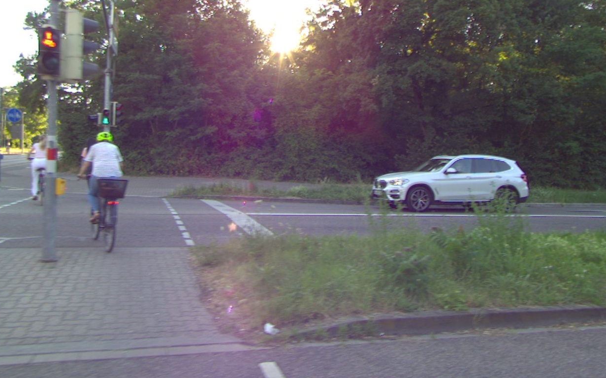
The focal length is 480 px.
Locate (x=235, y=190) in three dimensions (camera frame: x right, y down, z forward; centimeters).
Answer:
(-233, 6, 1636)

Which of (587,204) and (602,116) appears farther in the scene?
(602,116)

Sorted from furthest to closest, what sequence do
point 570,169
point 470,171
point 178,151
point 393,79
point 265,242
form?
1. point 570,169
2. point 178,151
3. point 393,79
4. point 470,171
5. point 265,242

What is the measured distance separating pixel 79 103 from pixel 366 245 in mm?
25446

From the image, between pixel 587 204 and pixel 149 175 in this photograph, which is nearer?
pixel 587 204

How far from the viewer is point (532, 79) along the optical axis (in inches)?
875

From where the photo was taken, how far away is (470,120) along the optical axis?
79.1 feet

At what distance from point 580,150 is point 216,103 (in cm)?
1852

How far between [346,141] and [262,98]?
16.8ft

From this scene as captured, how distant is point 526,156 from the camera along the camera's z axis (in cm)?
2419

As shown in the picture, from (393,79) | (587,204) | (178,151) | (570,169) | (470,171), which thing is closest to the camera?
(470,171)

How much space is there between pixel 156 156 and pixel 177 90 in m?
3.70

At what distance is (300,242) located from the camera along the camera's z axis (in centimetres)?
621

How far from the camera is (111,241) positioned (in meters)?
6.35

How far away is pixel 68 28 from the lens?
18.7ft

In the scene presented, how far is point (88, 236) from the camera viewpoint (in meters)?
7.54

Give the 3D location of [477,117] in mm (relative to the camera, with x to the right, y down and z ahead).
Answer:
(8115, -3279, 23511)

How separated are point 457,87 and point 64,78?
82.6ft

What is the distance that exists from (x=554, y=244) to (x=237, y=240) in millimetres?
4457

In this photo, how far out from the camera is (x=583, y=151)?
27.2m

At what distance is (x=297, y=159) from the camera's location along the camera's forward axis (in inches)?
925

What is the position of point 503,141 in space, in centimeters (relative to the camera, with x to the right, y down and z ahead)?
(961, -226, 2446)
